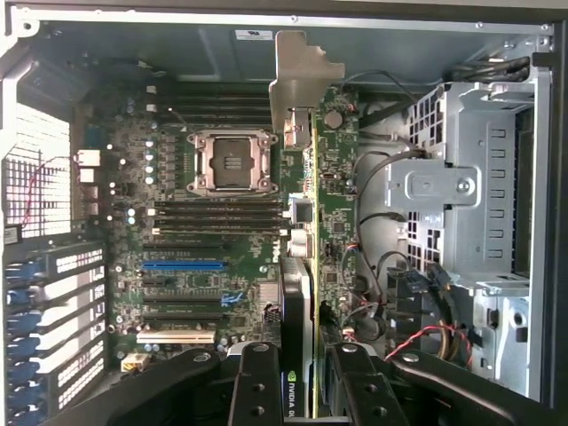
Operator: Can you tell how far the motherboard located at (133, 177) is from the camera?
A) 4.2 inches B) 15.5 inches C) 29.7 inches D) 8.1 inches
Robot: B
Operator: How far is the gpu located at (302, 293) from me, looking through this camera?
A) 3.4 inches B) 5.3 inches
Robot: B
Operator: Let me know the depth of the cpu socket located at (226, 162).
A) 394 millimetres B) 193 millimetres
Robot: A
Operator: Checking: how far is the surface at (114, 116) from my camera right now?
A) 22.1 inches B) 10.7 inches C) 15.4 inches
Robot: C
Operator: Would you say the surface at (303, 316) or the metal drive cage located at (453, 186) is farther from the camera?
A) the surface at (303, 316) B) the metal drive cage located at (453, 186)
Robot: B
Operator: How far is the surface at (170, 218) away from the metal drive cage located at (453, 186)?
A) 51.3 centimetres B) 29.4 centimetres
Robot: B
